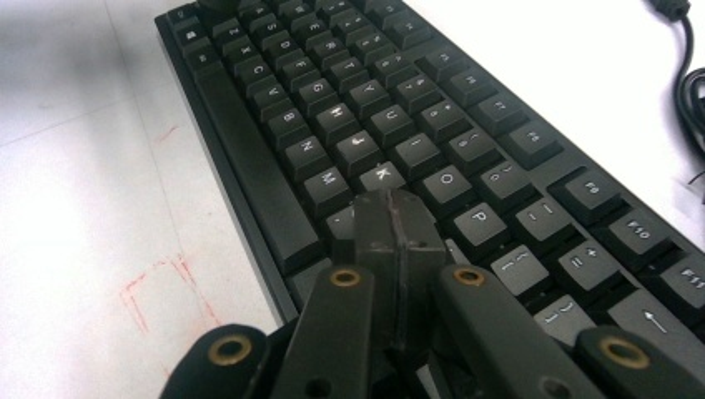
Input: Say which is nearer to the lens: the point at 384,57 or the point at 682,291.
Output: the point at 682,291
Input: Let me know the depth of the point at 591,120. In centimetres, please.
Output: ~17.2cm
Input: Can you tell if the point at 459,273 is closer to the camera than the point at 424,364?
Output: yes
